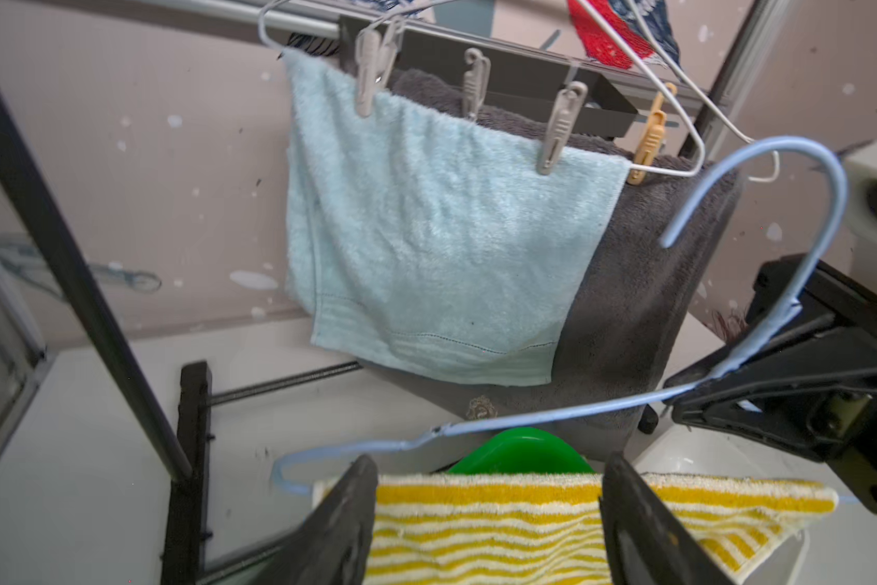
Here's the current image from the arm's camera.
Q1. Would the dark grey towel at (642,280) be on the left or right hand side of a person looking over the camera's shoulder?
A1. Right.

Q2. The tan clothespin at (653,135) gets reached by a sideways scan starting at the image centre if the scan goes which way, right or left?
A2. Right.

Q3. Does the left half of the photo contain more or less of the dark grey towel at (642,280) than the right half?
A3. Less.

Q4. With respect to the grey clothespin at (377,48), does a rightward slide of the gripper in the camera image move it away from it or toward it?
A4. Away from it.

